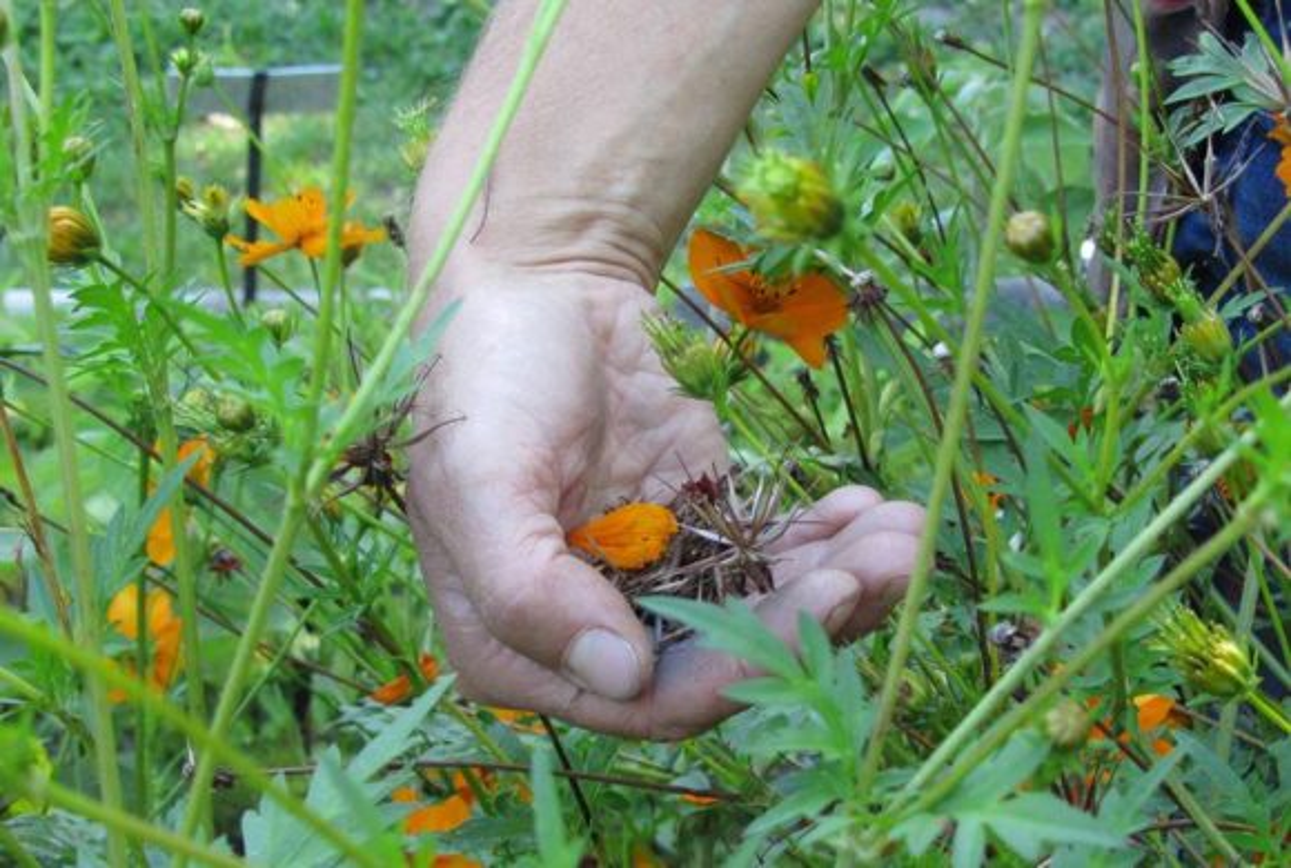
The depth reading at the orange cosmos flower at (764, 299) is 76 centimeters.
